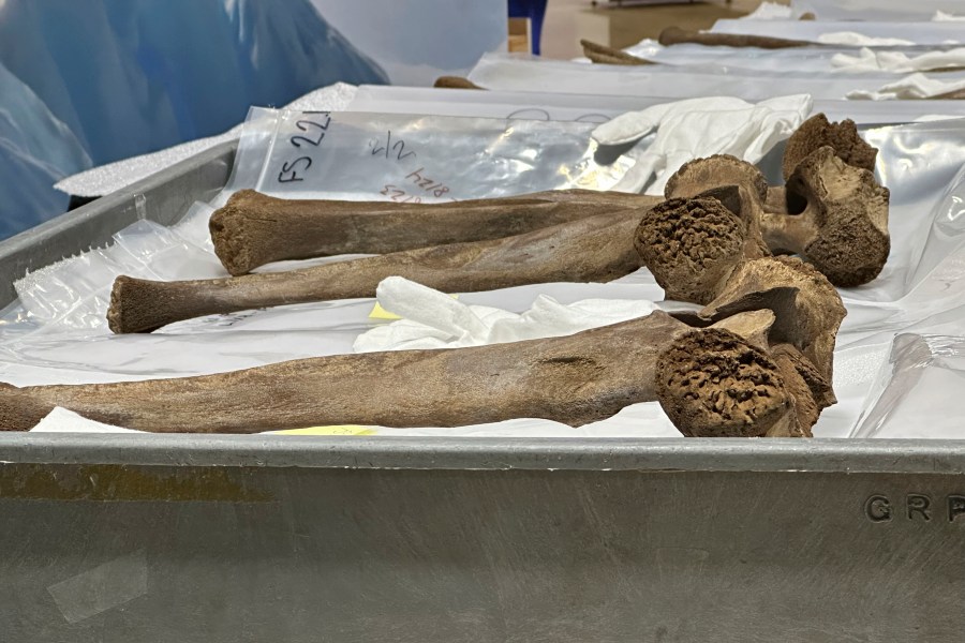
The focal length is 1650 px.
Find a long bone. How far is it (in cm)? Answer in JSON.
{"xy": [468, 222], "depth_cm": 132.1}
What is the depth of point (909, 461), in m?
0.782
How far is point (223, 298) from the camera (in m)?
1.250
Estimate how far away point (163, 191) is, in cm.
149.2
